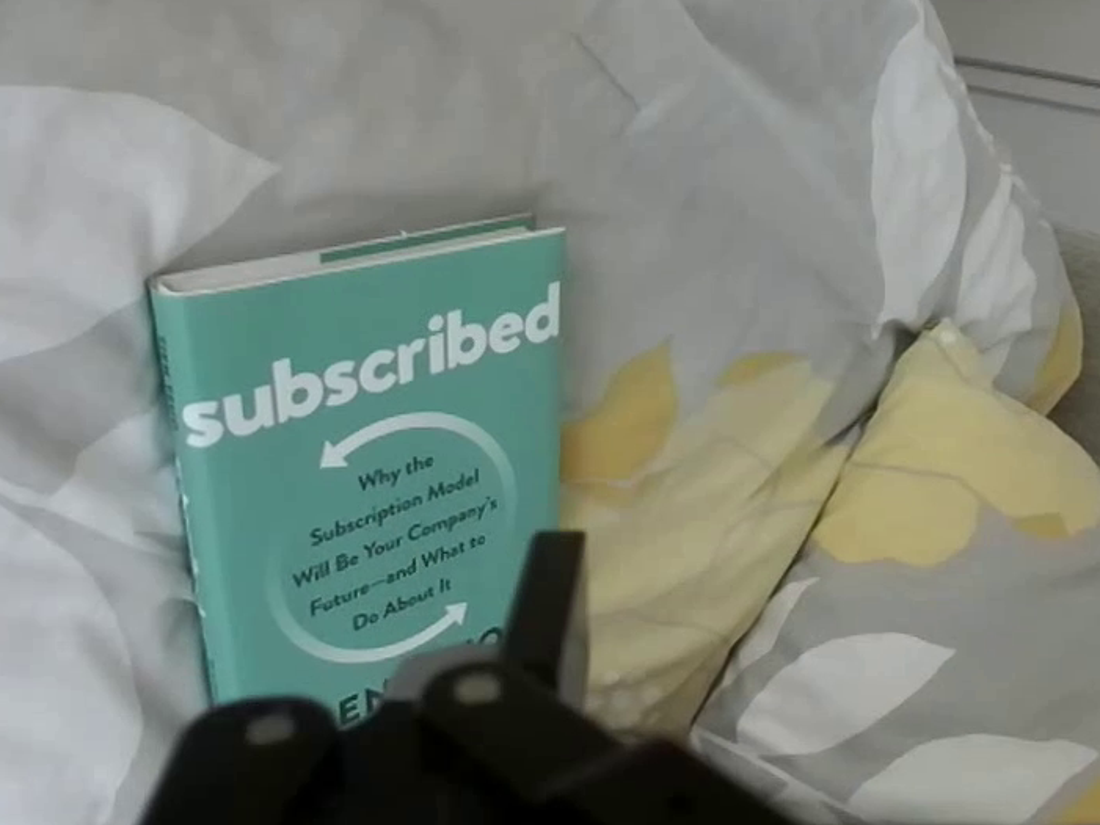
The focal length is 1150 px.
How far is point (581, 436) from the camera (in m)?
0.549
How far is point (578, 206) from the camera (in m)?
0.500
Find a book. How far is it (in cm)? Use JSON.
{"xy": [369, 468], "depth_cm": 45.7}
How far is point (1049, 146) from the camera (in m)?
1.375
